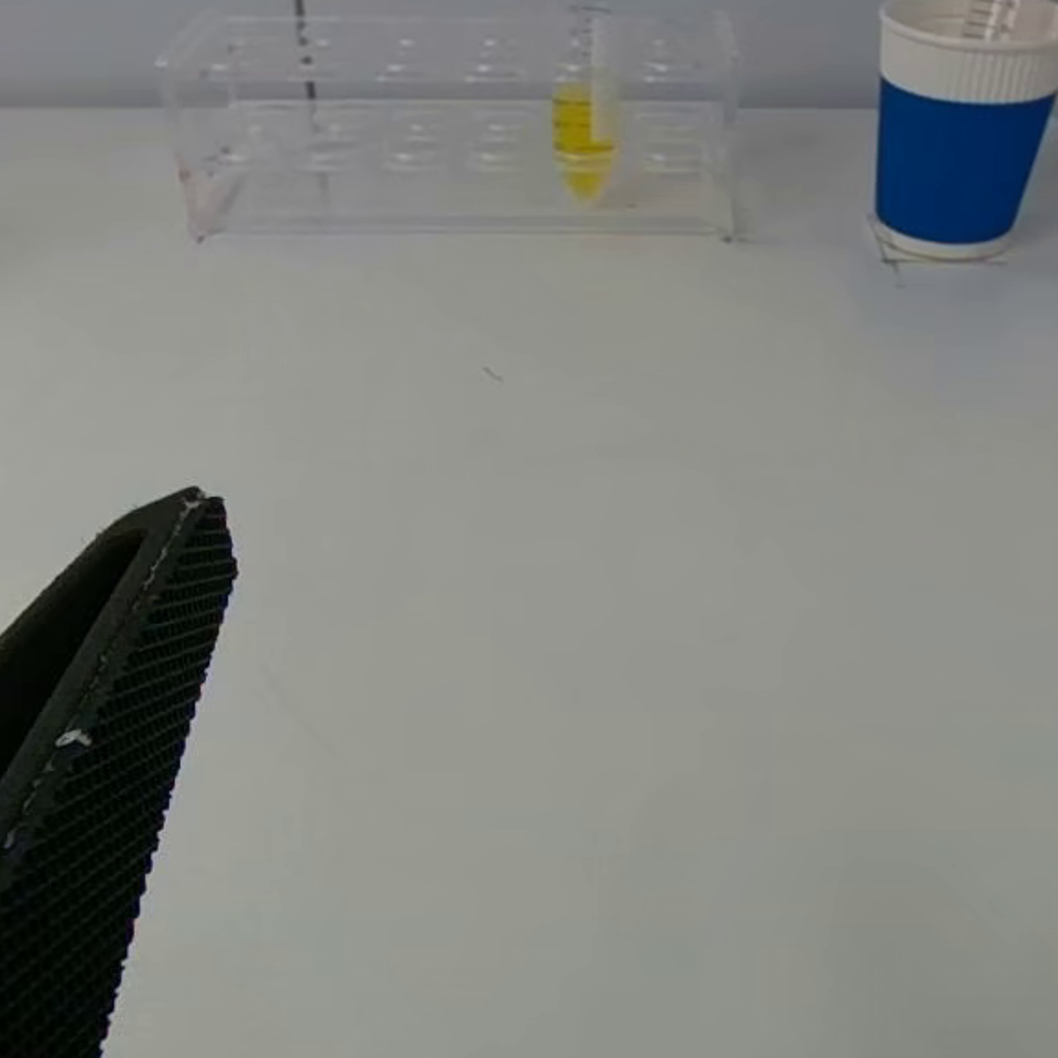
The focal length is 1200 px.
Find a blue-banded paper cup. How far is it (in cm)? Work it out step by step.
Position in the image: (970, 87)
Opposite edges: (971, 258), (980, 39)
Apparent size = √((980 - 971)² + (258 - 39)²) = 219 px
True size ≈ 8.9 cm
Depth = focal length × true size / apparent size = 1200 × 8.9 / 219 = 48.8 cm
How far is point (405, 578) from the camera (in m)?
0.34
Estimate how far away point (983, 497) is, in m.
0.37
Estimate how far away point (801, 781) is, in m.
0.28
